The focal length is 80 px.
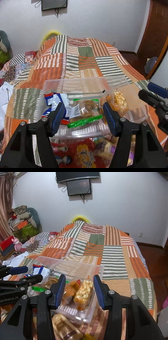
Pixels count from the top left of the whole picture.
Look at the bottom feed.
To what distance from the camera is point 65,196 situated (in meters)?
1.111

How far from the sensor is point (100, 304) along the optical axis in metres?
0.073

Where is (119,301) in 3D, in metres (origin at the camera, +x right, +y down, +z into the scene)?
(0.035, 0.044, 0.063)

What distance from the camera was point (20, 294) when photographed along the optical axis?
0.070 meters

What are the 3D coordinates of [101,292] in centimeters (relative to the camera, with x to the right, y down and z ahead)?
(2.0, 4.0, 8.0)

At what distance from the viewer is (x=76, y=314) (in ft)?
0.570

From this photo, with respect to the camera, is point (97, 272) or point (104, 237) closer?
point (97, 272)

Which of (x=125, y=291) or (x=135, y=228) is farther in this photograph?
(x=135, y=228)

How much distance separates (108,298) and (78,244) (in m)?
0.458

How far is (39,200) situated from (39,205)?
134 millimetres

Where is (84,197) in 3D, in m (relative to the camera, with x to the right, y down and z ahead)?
(0.031, -1.001, 1.106)

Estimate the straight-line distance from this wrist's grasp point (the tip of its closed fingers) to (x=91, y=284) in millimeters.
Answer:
89

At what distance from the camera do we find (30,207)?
123.1 cm

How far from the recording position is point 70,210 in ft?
4.260

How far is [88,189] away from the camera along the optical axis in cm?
94.3

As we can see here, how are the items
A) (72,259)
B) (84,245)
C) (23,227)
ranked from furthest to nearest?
(23,227) → (84,245) → (72,259)

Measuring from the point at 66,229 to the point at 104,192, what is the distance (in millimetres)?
995

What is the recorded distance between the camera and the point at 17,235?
3.860 ft

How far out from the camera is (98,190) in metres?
0.985

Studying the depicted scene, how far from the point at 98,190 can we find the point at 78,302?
148.2 centimetres

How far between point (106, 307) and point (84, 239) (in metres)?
0.506

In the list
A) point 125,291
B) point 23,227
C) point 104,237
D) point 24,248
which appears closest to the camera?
point 125,291

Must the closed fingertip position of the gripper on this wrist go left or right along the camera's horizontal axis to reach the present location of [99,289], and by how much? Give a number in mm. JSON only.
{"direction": "right", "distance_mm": 26}

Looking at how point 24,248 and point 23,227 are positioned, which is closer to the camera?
point 24,248

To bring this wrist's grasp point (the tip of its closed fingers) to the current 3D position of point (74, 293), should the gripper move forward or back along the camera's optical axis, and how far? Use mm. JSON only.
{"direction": "forward", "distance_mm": 53}

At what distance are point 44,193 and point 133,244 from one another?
5.577ft

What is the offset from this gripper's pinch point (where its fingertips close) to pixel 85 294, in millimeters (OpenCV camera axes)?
(12, 56, 51)
